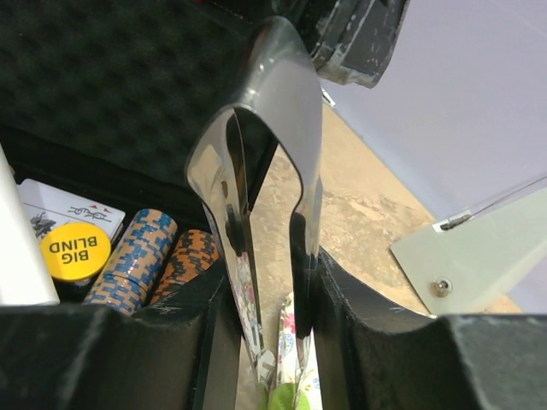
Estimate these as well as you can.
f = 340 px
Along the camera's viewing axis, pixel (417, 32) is 18.9 in out.
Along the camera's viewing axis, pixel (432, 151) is 20.2 in out.
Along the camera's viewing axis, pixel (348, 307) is 3.1 in out.
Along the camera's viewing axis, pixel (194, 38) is 10.1 in out.
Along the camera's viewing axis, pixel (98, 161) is 12.1 in out.
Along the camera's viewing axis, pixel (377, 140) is 22.8 in out.
